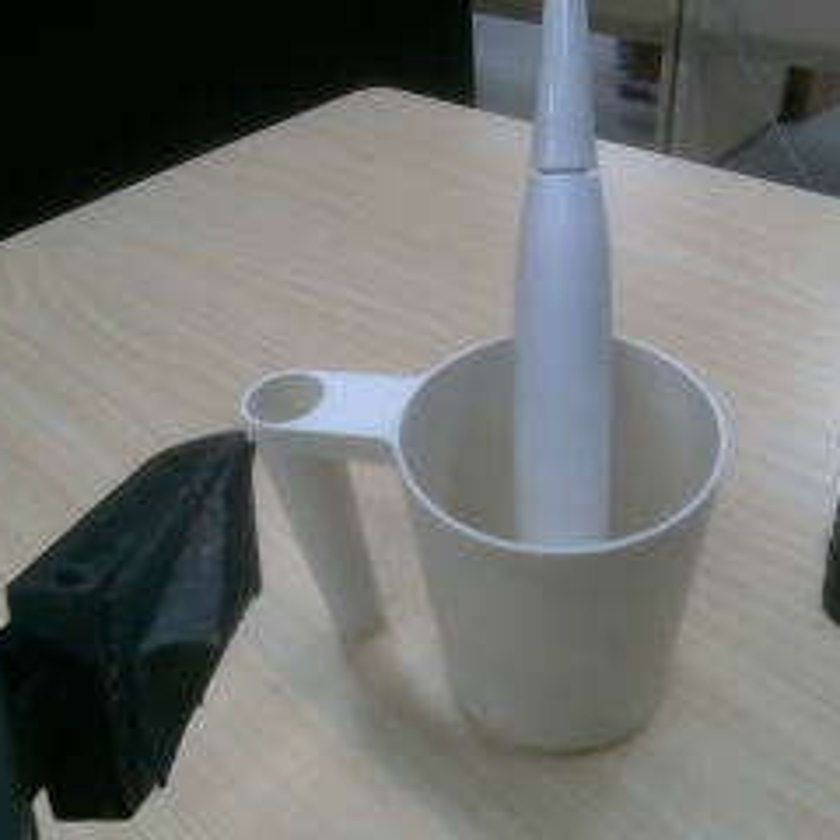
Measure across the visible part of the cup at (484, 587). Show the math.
Actual span: about 10.7 cm
Opposite edges: (484, 344), (484, 726)
Apparent span = 726 - 344 = 382 px
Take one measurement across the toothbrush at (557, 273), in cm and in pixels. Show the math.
Actual span: about 2.2 cm
Opposite edges: (516, 273), (610, 273)
Apparent span = 610 - 516 = 94 px
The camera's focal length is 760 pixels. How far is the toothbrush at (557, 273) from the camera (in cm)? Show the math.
Depth = focal length * actual span / apparent span = 760 * 2.2 / 94 = 17.8 cm
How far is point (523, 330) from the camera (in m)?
0.18
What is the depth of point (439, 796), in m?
0.21
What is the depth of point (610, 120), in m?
2.37
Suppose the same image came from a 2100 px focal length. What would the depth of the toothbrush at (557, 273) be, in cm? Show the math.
Depth = focal length * actual span / apparent span = 2100 * 2.2 / 94 = 49.1 cm
